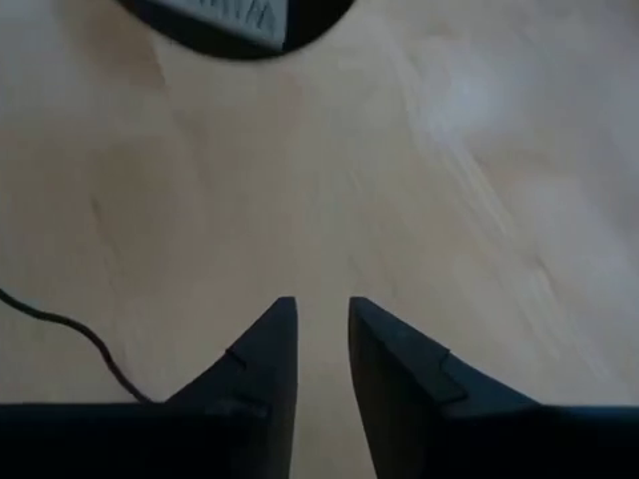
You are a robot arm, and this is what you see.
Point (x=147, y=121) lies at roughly 0.187 metres from the camera.
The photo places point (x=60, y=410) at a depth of 0.033 metres.
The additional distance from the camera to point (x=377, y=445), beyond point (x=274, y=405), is 0.026 metres.
